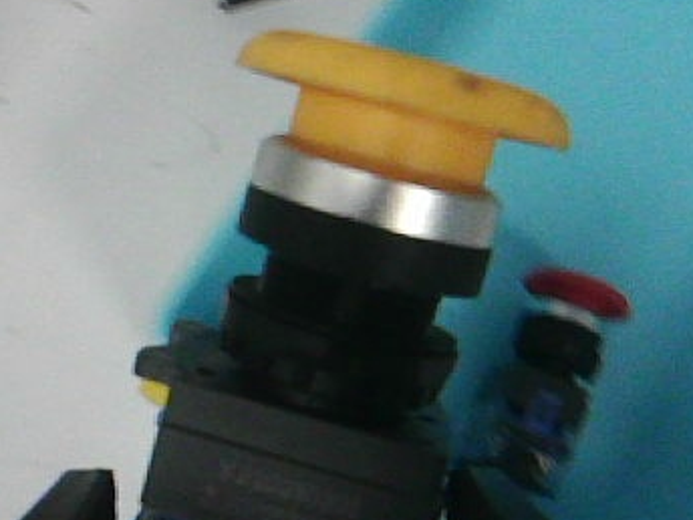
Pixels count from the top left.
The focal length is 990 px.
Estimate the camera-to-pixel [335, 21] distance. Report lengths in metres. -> 0.418
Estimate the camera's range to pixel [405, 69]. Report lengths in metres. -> 0.105
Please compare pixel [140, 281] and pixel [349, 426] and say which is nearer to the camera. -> pixel [349, 426]
